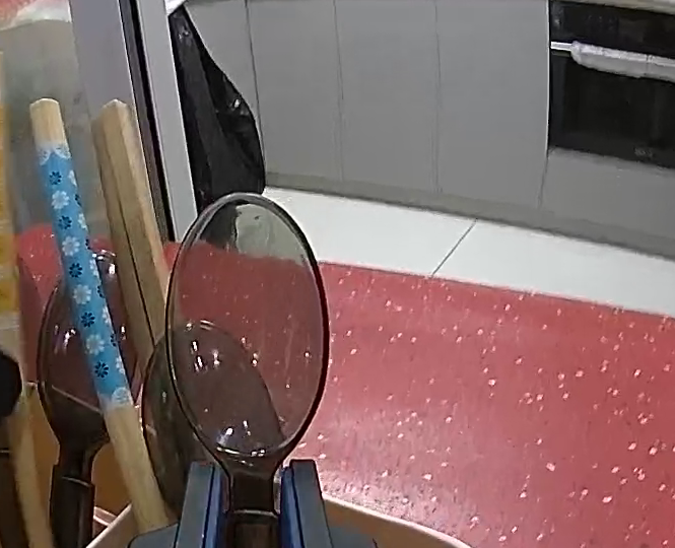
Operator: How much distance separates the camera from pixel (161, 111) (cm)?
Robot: Close to 57.5 cm.
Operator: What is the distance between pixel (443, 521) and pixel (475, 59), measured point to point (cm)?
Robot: Looks like 170.2 cm.
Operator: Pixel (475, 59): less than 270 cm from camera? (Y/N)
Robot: Y
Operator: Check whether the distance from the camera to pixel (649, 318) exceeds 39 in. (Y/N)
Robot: N
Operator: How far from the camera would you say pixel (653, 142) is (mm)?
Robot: Looks like 1593 mm.
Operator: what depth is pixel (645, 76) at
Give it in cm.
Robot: About 151.9 cm.
